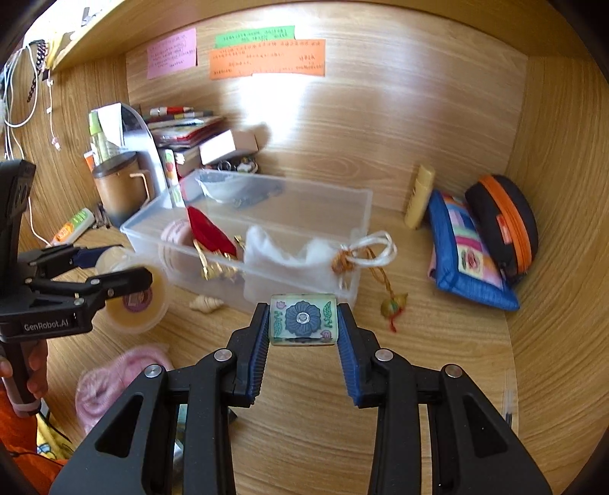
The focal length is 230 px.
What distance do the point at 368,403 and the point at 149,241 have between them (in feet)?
0.75

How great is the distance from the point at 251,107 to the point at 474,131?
368 mm

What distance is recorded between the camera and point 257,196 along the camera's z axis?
1.052ft

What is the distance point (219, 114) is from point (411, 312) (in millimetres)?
440

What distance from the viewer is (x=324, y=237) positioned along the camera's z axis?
31.9 cm

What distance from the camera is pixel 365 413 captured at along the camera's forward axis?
0.512 ft

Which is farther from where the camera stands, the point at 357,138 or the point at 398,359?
the point at 357,138

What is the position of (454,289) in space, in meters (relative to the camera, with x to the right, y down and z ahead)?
(0.160, 0.038, 0.206)

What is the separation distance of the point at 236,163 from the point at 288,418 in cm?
36.1

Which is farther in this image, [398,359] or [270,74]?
[270,74]

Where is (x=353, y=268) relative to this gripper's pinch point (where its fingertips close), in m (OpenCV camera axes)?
(0.038, -0.026, 0.040)

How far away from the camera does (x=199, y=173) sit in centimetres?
32.0

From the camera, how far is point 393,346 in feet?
0.67

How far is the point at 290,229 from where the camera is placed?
33.1 centimetres

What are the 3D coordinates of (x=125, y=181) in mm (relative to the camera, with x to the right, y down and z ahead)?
(-283, -117, 290)

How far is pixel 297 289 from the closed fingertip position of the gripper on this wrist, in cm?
3.9

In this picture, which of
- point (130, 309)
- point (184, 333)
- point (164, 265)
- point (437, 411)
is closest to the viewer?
point (437, 411)

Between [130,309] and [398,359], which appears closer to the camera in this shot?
[398,359]

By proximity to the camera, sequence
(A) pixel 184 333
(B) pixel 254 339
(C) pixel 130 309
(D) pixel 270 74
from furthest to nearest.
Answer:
1. (D) pixel 270 74
2. (A) pixel 184 333
3. (C) pixel 130 309
4. (B) pixel 254 339

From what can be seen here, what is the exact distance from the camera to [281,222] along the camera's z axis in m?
0.34

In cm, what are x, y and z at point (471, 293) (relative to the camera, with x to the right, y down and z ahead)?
(17.9, 4.2, 19.8)

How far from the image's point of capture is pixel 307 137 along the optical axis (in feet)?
1.16

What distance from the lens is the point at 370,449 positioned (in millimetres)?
131

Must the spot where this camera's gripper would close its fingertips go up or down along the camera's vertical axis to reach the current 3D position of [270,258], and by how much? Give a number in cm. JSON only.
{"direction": "up", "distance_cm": 3.3}

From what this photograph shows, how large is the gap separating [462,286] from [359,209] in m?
0.15

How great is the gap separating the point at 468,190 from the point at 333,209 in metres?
0.21

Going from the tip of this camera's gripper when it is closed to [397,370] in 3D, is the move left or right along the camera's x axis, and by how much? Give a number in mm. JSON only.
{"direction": "right", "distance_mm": 31}
